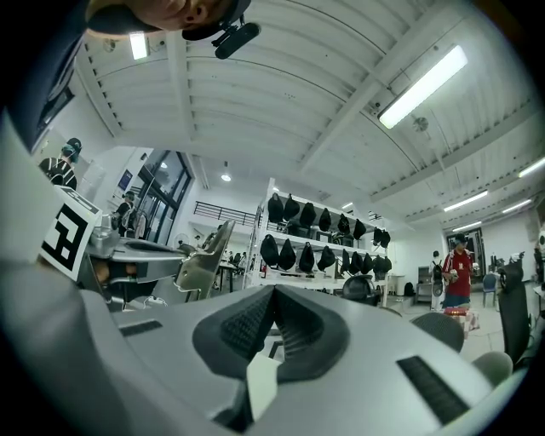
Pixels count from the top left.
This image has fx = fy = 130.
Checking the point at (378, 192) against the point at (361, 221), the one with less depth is the point at (361, 221).
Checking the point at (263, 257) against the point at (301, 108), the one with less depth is the point at (263, 257).
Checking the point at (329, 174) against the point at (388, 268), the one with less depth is the point at (388, 268).
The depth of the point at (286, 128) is 5.2 feet.
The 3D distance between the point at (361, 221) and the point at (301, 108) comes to 5.4 feet.
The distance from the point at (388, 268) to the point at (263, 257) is 6.1 feet.
